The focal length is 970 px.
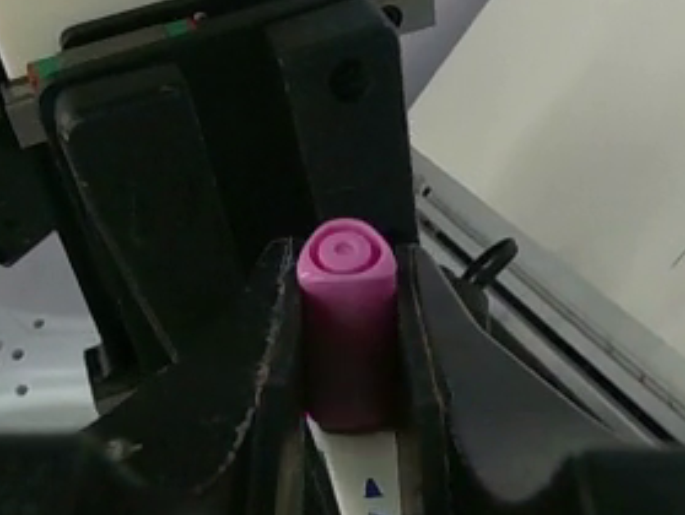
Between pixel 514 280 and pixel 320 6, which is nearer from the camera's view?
pixel 320 6

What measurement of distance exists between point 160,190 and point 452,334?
64 millimetres

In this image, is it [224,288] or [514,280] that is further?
[514,280]

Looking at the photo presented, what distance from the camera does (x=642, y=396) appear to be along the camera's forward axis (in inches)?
19.33

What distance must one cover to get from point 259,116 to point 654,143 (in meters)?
0.43

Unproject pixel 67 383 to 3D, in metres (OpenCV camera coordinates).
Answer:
(-0.127, 0.057, 0.457)

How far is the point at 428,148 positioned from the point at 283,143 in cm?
52.7

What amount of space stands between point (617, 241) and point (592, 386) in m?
0.08

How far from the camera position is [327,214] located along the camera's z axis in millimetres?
163

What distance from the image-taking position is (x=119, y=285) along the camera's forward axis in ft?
0.53

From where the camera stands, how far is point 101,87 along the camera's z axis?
0.484ft

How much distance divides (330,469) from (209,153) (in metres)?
0.05

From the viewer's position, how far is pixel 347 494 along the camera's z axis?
0.15 meters

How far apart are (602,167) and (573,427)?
50.1 centimetres

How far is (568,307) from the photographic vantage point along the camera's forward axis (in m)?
0.54

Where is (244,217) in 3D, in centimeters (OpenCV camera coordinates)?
(-1.7, -0.7, 16.5)

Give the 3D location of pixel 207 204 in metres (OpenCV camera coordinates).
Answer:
(-0.022, -0.009, 0.156)

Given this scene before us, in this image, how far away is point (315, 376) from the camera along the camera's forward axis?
0.13m

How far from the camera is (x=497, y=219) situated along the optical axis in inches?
23.92

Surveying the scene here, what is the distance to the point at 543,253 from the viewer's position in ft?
1.87
